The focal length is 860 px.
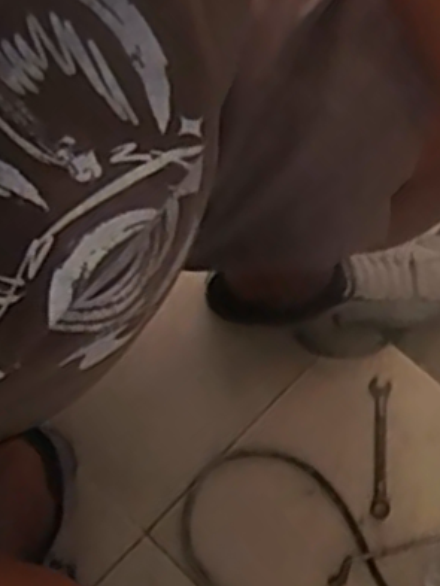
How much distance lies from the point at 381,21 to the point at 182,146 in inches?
6.56

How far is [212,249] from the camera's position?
594mm

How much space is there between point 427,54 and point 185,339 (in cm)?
53.3

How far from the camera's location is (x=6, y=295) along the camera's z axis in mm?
344

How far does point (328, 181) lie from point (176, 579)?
17.15 inches

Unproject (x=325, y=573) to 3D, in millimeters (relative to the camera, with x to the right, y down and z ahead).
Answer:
(96, 256, 762)

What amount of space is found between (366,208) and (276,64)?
11.1 centimetres

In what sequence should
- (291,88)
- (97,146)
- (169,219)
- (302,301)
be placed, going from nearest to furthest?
(97,146) < (169,219) < (291,88) < (302,301)

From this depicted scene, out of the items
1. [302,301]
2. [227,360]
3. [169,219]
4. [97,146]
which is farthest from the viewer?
[227,360]

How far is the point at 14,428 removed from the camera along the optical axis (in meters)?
0.434

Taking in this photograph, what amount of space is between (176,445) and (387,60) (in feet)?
1.596

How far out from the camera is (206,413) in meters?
0.843

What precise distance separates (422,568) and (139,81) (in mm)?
583

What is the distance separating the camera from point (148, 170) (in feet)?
1.102

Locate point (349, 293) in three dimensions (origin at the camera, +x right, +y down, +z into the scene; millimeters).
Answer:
(118, 0, 780)

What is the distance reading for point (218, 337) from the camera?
870 mm

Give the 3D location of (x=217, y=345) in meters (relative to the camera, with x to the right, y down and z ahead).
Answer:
(-0.003, 0.053, 0.867)

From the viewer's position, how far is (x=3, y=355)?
1.105 ft

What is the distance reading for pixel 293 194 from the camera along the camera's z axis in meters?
0.533

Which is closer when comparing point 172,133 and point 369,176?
point 172,133

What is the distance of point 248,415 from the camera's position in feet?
2.738

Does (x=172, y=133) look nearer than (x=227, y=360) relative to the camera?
Yes
